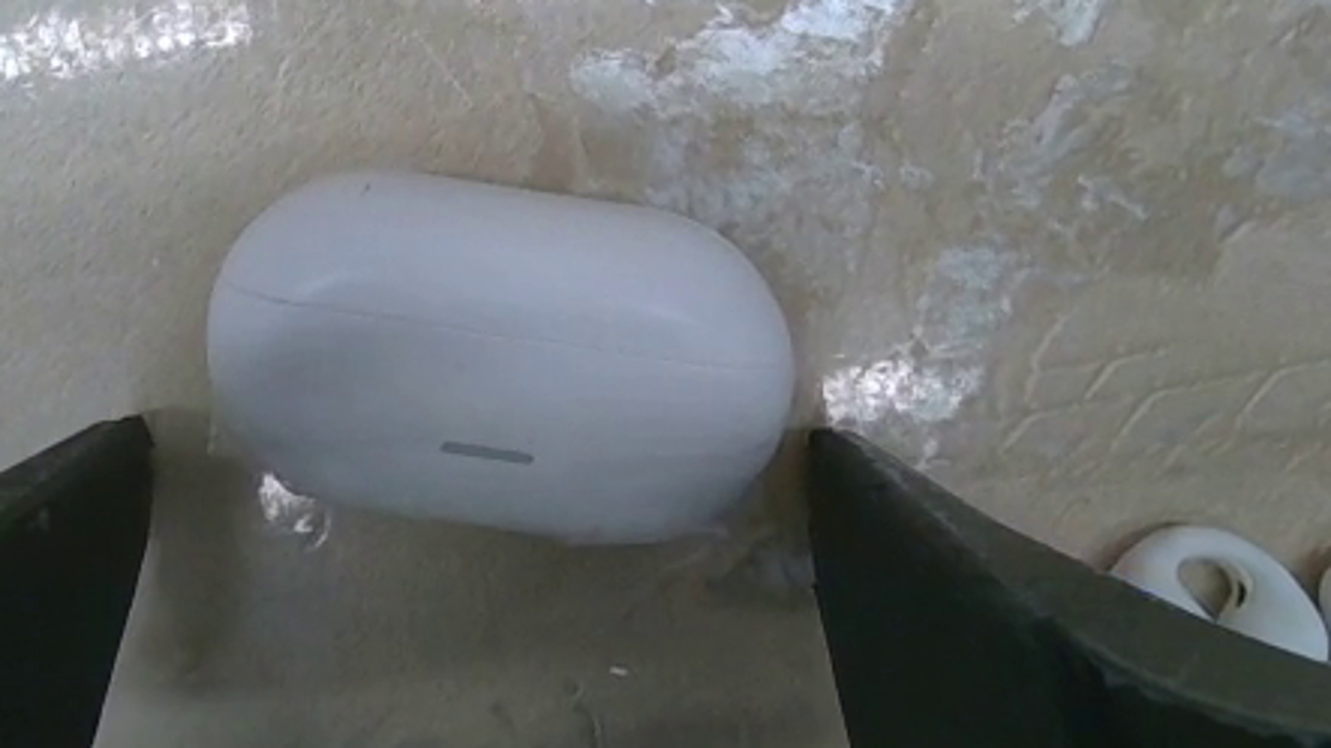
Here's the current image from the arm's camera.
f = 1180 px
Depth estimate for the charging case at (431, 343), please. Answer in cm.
It's about 12.6 centimetres away.
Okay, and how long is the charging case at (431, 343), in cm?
around 6.5 centimetres
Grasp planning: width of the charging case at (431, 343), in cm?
Looks like 3.8 centimetres.
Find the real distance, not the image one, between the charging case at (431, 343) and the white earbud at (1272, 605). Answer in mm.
~112 millimetres
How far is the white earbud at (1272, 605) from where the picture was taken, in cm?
Close to 14.7 centimetres.
